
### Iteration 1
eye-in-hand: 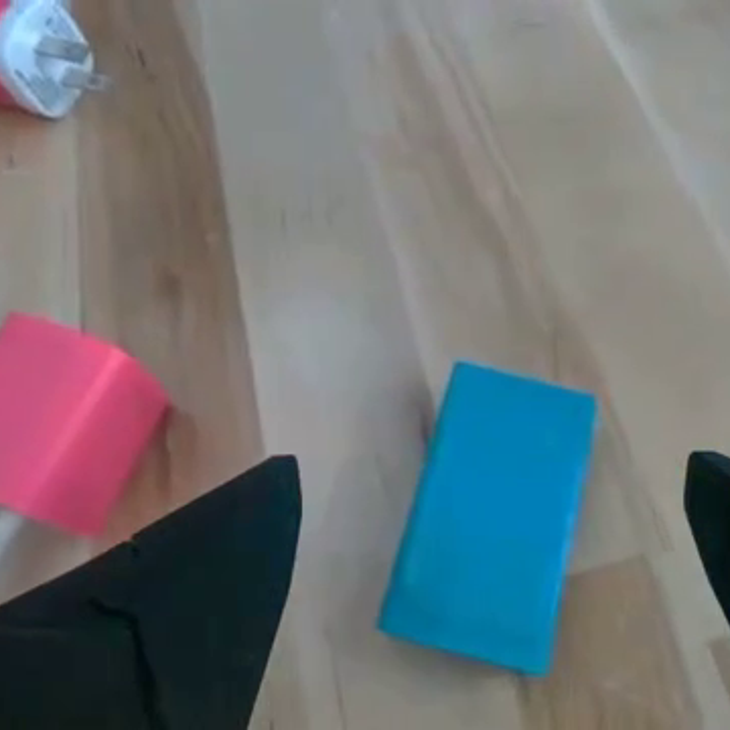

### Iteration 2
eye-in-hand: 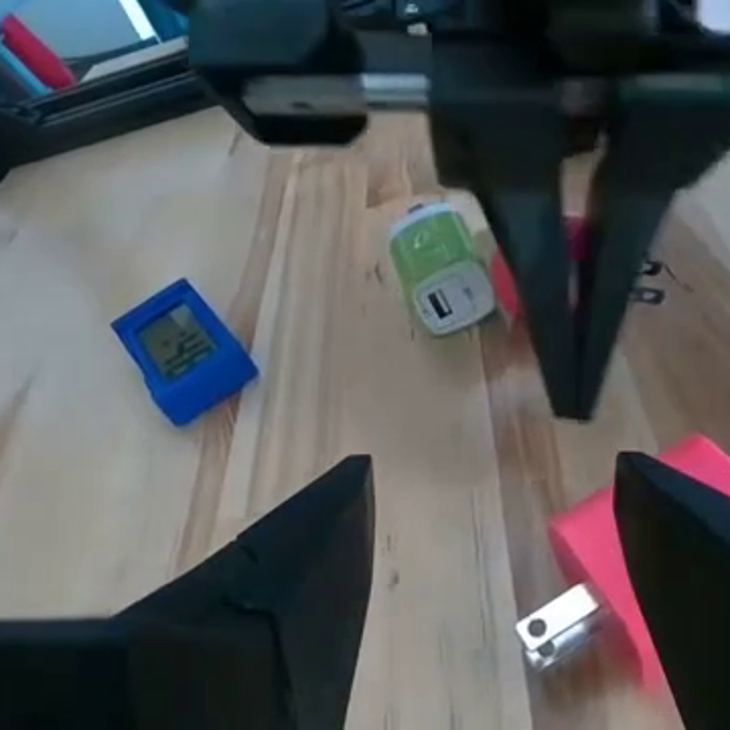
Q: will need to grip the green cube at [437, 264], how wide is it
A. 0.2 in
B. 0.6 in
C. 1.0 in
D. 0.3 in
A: C
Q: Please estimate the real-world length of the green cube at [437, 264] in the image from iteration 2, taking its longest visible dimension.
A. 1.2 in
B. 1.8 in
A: B
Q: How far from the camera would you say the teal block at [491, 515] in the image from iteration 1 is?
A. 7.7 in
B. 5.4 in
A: B
